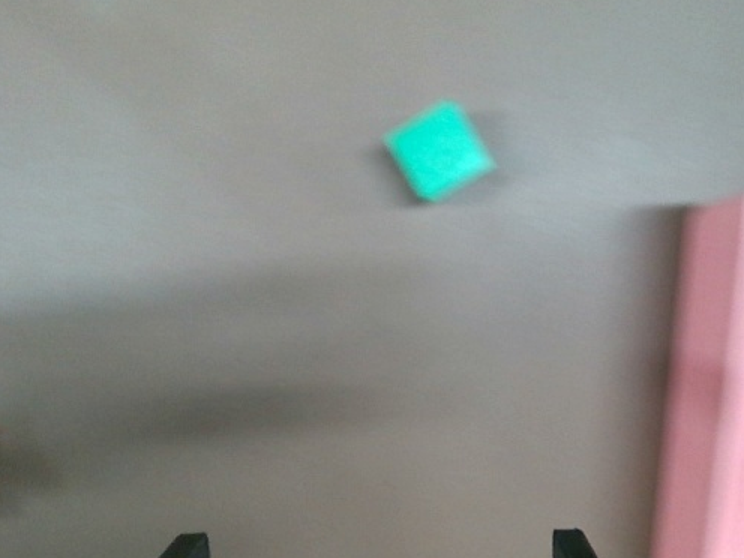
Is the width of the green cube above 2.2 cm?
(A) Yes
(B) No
A
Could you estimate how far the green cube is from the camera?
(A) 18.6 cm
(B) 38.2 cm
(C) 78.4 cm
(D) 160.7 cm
B
